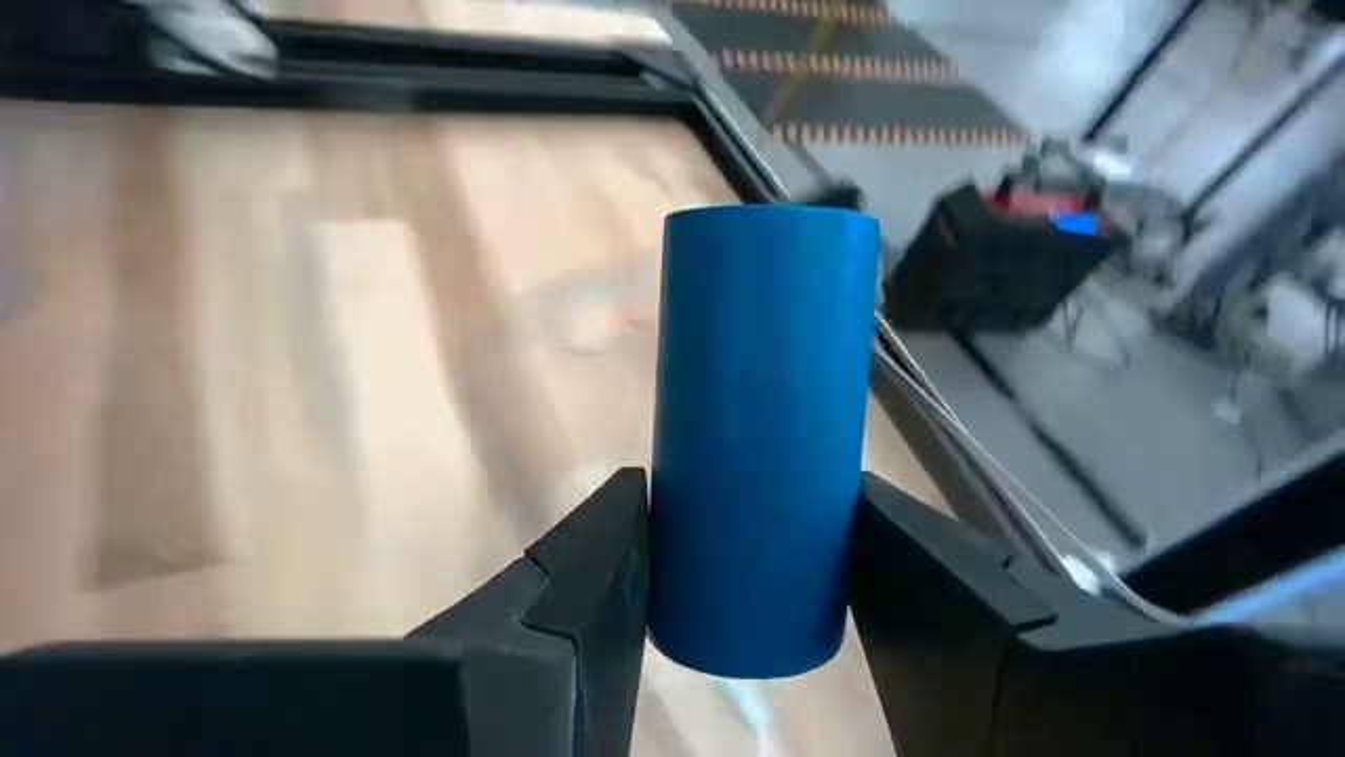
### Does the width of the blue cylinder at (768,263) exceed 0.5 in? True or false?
true

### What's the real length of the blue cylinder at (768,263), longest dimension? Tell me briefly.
2.4 in.

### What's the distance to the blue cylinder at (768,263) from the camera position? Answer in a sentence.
I'd say 3.4 in.

